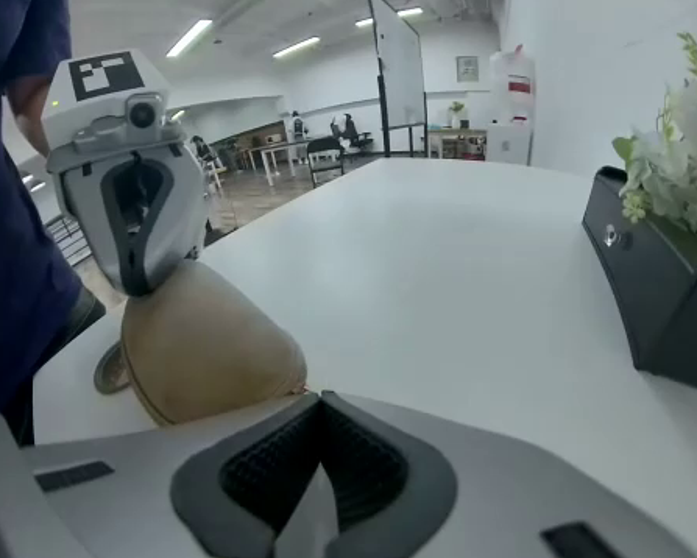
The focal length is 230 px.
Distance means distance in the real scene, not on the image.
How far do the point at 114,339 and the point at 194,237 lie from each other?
164 millimetres

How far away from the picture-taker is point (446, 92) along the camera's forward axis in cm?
404.0

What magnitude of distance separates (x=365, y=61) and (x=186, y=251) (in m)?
6.372

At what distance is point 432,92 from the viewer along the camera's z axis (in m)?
4.164

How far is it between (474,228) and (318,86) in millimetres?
6850

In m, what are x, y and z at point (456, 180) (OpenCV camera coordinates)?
(0.219, -0.197, 0.441)

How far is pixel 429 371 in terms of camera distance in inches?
4.98

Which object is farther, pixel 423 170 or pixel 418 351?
pixel 423 170

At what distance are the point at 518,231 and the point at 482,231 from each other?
0.148 feet

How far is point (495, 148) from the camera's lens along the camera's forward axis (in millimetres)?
1357

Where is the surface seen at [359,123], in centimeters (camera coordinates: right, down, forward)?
(34.4, -385.6, 528.4)

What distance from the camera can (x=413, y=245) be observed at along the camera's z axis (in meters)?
0.245

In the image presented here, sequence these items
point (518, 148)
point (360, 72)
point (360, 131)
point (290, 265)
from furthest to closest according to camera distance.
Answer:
1. point (360, 131)
2. point (360, 72)
3. point (518, 148)
4. point (290, 265)

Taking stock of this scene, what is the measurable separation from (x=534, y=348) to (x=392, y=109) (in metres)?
1.576

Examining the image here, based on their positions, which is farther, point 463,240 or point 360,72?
point 360,72

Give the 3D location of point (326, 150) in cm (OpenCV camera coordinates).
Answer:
(-25.0, -163.3, 276.4)

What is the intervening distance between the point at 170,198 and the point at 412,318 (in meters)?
0.172

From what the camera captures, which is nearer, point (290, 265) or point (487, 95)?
point (290, 265)

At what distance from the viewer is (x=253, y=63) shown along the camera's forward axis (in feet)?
15.553

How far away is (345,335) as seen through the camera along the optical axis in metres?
0.156

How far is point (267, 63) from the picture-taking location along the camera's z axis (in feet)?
16.210

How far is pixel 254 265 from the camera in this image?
0.806 ft

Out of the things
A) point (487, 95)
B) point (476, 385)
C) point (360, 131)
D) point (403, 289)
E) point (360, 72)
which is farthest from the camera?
point (360, 131)
